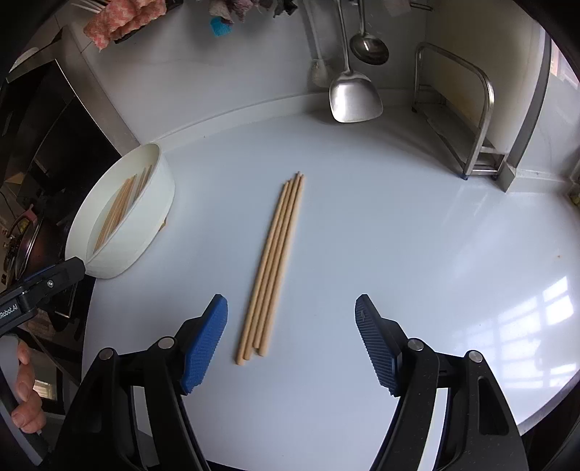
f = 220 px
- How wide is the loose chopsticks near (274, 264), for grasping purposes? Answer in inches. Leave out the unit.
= 1.2
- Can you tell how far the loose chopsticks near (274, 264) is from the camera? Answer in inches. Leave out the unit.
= 9.6
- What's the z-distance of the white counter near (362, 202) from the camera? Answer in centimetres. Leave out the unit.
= 26.5
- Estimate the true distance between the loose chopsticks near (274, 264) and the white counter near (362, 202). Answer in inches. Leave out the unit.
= 5.2
